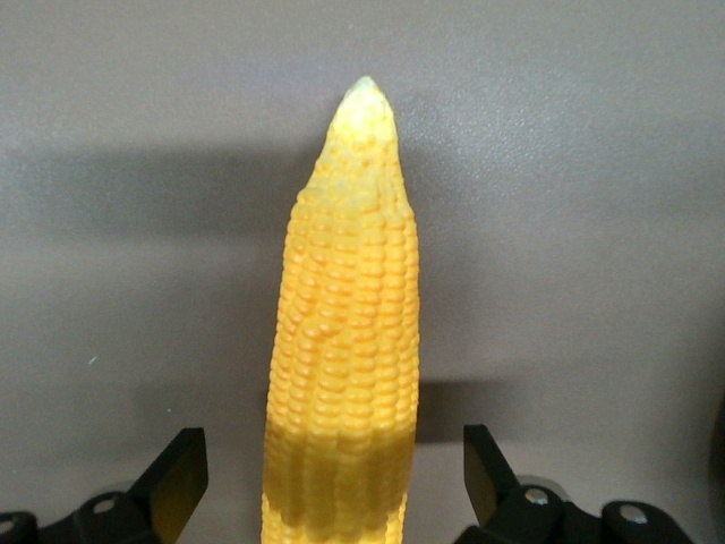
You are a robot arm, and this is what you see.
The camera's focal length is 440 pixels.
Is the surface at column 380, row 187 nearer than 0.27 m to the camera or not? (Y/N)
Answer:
Y.
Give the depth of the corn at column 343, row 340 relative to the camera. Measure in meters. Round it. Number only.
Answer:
0.12
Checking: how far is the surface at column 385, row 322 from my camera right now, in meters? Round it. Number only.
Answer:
0.12
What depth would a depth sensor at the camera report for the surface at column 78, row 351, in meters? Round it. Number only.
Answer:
0.16
